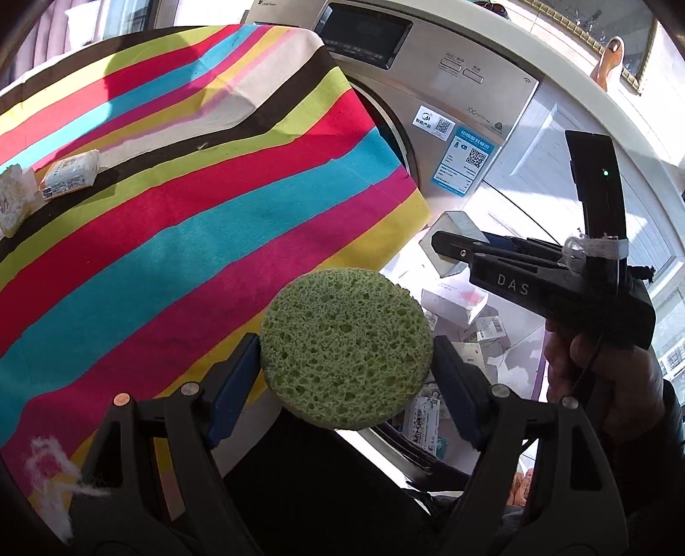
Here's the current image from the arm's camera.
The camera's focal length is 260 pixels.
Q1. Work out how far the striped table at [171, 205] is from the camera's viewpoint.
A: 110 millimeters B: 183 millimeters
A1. B

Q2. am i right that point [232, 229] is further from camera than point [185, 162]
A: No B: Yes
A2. A

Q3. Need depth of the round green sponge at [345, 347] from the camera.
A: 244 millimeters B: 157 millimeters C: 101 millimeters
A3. C

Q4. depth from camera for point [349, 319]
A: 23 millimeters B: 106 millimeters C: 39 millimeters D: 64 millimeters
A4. B

